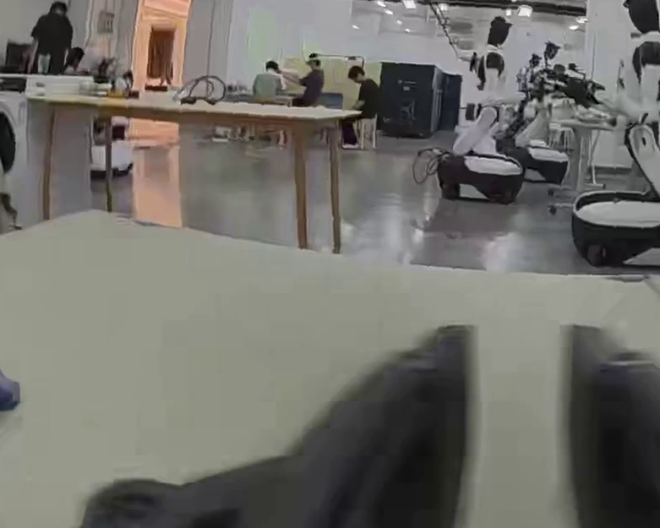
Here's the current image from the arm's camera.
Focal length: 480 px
Range to point column 623, row 107, in metres? Return JSON. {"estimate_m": 1.90}
Compare the depth of point column 466, row 149 and point column 176, row 457; which is closer to the camera? Return JSON. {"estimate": "point column 176, row 457"}
depth of point column 231, row 202
Report lengths in metres. Return JSON. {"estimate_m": 3.76}
Would you say point column 583, row 308 lies more than 0.43 m from where the camera is? Return JSON. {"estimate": true}
In this photo, does point column 164, row 12 lie less than 3 m from the point the shot was taken from? Return JSON. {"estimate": false}
Camera-to-point column 608, row 225 range, in metres? Return JSON. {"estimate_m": 2.12}
